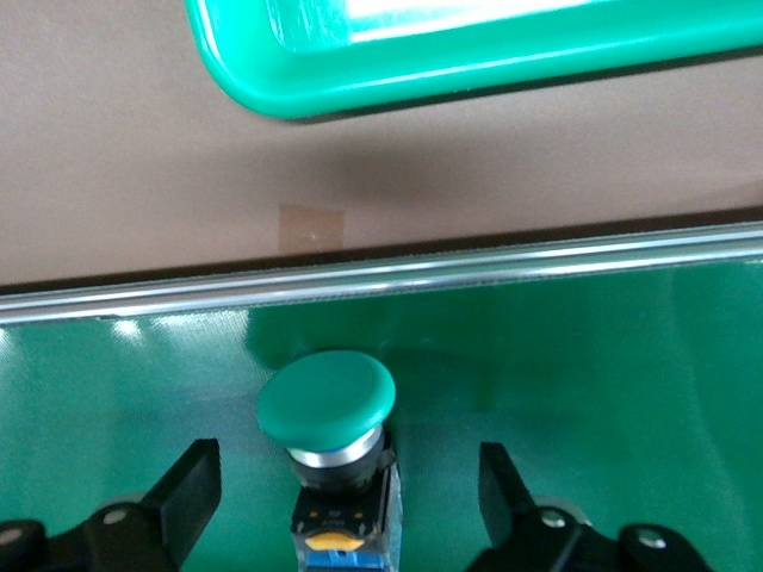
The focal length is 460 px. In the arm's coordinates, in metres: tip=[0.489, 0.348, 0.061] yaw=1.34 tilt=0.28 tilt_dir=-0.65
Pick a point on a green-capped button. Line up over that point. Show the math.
Green-capped button: at (327, 399)
Spot straight below the gripper: (354, 455)
Offset right in the picture ≈ -0.004 m
Offset up in the picture ≈ 0.037 m
Picture right, in the arm's axes = (cos(yaw), sin(yaw)) = (cos(1.34), sin(1.34)) = (0.229, 0.973)
Picture up, in the arm's axes = (-sin(yaw), cos(yaw)) = (-0.973, 0.229)
Move = offset right * picture right + offset up * picture up = -0.004 * (0.229, 0.973) + 0.037 * (-0.973, 0.229) = (-0.037, 0.005) m
Goal = tip + move = (0.489, 0.348) + (-0.037, 0.005) = (0.452, 0.353) m
Distance to move = sqrt((-0.037)^2 + 0.005^2) = 0.037 m
Lined up already (within 0.02 m)? 0.037 >= 0.02, so no
